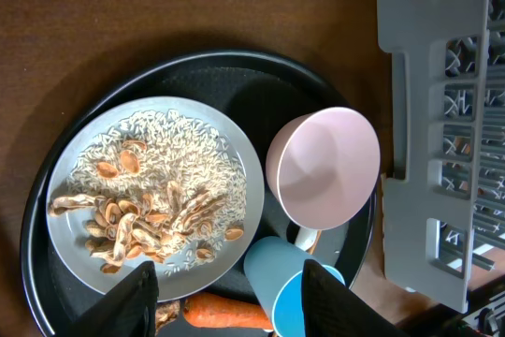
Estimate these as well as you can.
The plate at column 180, row 285 sits 0.294 meters from the camera.
Reaching the orange carrot means the fingers travel 0.020 meters to the left, 0.182 meters down and 0.132 meters forward.
The gripper-frame move from the fingertips to the round tray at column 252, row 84 is 0.021 meters to the right, 0.017 meters up and 0.226 meters forward.
